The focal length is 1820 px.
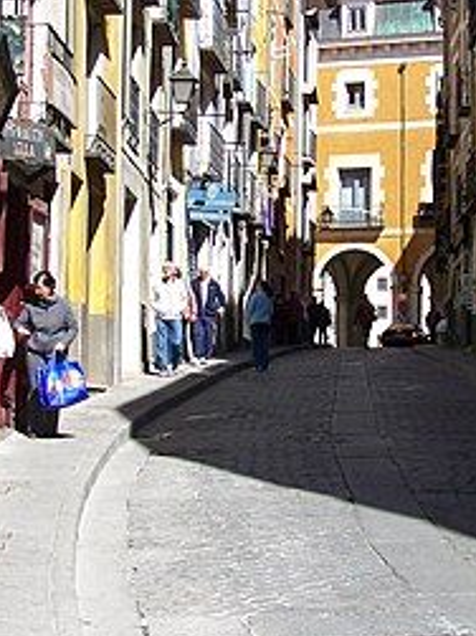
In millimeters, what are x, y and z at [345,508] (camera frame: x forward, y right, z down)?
(12583, 742, 1307)

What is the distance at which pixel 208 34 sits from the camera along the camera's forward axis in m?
36.2

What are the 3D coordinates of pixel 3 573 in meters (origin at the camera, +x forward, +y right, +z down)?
(9.62, -1.22, 1.34)

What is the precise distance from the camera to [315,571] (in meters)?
10.1

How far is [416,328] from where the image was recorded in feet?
213

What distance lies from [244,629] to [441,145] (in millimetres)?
52054

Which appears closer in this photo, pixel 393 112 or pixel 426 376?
pixel 426 376

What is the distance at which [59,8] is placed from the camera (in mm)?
19996

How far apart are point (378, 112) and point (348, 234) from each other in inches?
188

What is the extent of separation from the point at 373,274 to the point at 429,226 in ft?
12.3

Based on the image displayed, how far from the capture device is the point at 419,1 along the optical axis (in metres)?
71.9

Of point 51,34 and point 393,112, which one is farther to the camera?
point 393,112

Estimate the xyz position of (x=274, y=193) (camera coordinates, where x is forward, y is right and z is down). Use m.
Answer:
(52.92, 1.07, -3.60)

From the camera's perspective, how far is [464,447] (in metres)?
16.9

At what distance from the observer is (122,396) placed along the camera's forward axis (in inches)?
845

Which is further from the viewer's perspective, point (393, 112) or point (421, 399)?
point (393, 112)

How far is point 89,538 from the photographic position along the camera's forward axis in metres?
11.6

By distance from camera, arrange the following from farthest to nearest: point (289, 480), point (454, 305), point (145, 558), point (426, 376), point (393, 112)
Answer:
point (393, 112)
point (454, 305)
point (426, 376)
point (289, 480)
point (145, 558)

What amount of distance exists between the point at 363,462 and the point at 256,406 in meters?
5.94

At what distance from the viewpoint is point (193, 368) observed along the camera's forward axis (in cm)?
2866

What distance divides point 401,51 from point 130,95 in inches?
1728

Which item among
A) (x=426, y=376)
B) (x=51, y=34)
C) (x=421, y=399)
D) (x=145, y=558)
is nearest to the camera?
(x=145, y=558)

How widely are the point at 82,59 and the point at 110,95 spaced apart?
2.86 m
